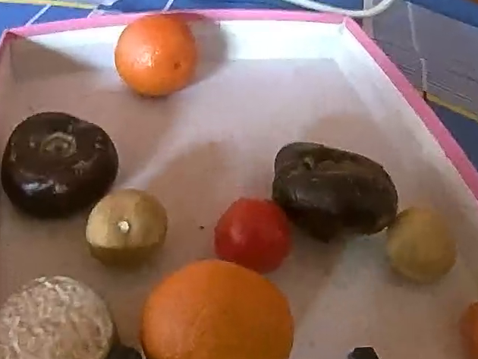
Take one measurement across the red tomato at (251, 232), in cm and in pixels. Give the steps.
Actual size ~ 2.5 cm
Edges: (219, 220), (291, 247)
Size in the image = sqrt((291 - 219)**2 + (247 - 220)**2) = 77 px
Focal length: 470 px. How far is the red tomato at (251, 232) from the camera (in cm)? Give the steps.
Distance = focal length * actual size / size in the image = 470 * 2.5 / 77 = 15.3 cm
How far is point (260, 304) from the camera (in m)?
0.11
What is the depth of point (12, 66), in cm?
19.7
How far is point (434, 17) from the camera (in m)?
0.34
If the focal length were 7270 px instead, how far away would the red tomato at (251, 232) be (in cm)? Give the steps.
Distance = focal length * actual size / size in the image = 7270 * 2.5 / 77 = 236.0 cm
